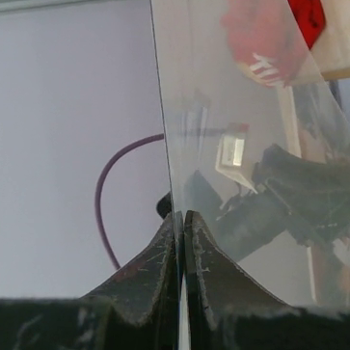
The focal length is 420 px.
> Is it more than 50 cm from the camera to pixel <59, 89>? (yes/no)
Yes.
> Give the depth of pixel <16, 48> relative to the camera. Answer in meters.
0.820 m.
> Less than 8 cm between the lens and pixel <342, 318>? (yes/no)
Yes.
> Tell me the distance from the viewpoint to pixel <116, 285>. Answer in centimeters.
8.4 cm.
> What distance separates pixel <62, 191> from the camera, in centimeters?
81.0 cm.
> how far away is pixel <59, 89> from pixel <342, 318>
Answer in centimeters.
84.2 cm.
